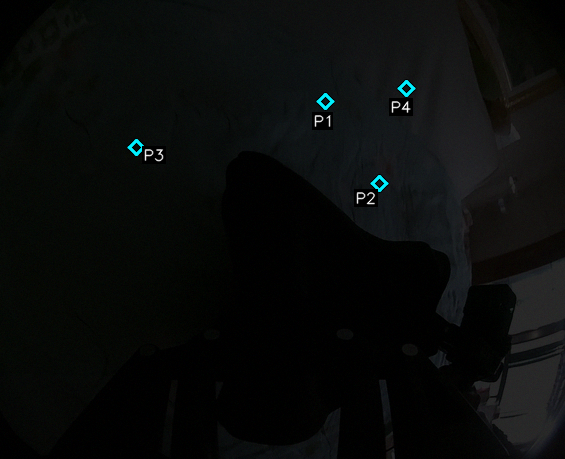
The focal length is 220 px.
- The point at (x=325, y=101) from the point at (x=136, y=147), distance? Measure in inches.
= 10.9
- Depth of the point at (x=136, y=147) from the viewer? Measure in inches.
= 6.2
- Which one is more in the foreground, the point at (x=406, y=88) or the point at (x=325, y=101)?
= point at (x=325, y=101)
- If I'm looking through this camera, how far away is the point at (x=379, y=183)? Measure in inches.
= 14.6
